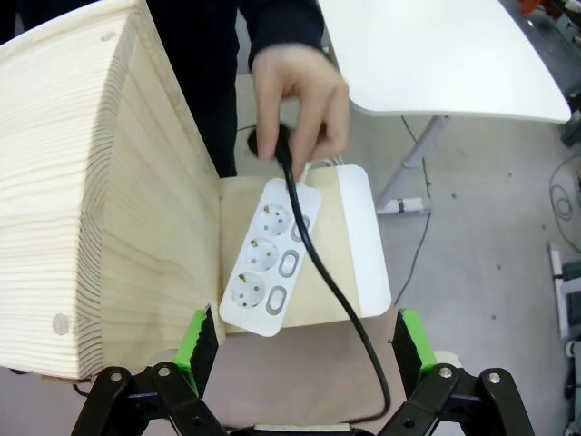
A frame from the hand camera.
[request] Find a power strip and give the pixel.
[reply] (270,258)
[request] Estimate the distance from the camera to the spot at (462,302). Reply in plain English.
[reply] Along the camera's viewing axis, the spot at (462,302) is 130.3 cm out.
